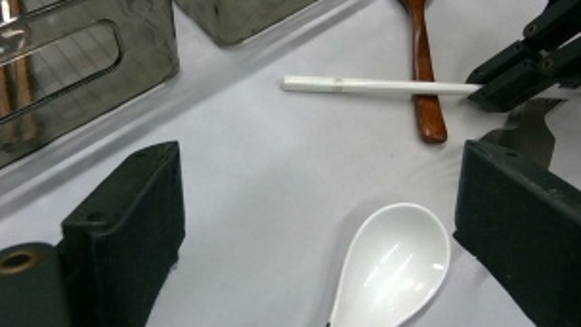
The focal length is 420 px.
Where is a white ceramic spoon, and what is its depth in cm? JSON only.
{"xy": [385, 276], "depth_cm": 18.6}
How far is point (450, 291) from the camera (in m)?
0.196
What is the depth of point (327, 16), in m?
0.286
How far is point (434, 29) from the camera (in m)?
0.291
